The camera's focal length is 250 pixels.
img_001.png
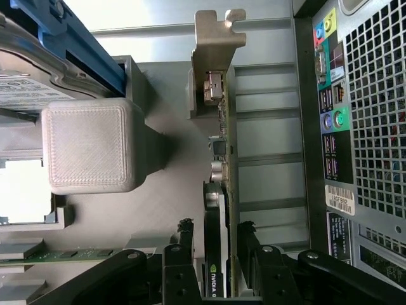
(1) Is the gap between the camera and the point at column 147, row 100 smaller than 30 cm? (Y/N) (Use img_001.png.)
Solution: Y.
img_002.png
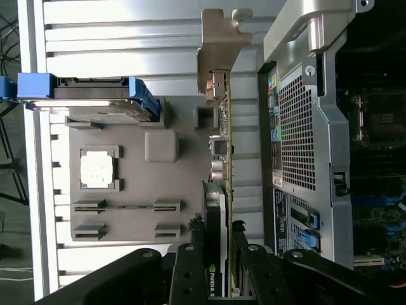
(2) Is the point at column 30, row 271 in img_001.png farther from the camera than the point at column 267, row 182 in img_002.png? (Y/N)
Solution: N.
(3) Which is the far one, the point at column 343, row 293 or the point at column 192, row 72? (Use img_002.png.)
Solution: The point at column 192, row 72.
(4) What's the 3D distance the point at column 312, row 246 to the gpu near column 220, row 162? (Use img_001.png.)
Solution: 12.6 cm.
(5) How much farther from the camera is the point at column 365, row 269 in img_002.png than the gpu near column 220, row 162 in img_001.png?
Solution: 20.8 cm.
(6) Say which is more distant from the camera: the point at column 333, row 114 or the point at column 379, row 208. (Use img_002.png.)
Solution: The point at column 379, row 208.
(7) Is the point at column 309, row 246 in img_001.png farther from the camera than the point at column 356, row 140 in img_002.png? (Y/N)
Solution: N.
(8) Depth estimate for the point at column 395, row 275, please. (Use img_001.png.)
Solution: 16.3 cm.
